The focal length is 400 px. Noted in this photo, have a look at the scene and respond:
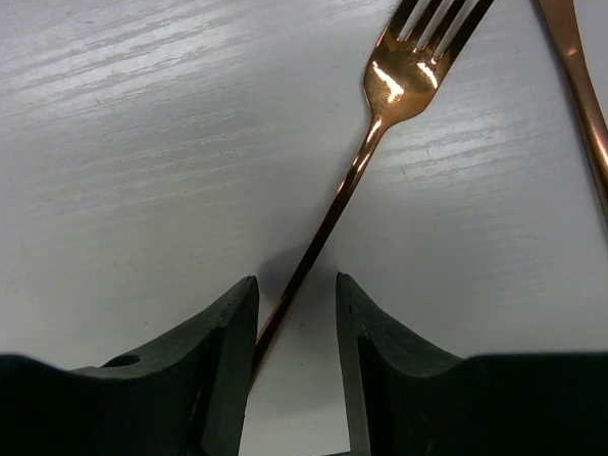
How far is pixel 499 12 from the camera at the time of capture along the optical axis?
4.65 inches

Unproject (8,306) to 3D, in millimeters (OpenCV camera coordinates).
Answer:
(-118, 32, 161)

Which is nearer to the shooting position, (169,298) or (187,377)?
(187,377)

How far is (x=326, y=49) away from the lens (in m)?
0.123

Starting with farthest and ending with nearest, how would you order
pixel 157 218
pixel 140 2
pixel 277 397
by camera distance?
pixel 277 397 → pixel 157 218 → pixel 140 2

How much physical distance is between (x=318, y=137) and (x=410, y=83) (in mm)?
33

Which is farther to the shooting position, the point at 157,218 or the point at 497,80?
the point at 157,218

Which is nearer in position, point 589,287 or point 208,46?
point 208,46

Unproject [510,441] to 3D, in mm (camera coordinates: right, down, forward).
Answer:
(16, 16, 30)

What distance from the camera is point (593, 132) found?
0.129 meters

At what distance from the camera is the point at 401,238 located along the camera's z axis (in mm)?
147

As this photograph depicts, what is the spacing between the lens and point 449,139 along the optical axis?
13.3 centimetres

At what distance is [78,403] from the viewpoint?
0.140ft

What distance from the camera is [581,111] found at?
0.127 metres

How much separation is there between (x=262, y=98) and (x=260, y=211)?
0.038 m

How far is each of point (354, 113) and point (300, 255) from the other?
5.4cm

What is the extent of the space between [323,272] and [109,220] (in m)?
0.081

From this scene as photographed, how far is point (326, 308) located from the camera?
15.9cm

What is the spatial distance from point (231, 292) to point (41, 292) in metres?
0.087

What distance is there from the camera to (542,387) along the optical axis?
3.2 cm

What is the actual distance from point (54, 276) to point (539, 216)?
0.183 metres

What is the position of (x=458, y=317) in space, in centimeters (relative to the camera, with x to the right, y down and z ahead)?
(6.2, 3.6, 15.9)

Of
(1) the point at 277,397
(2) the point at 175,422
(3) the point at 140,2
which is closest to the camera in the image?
(2) the point at 175,422
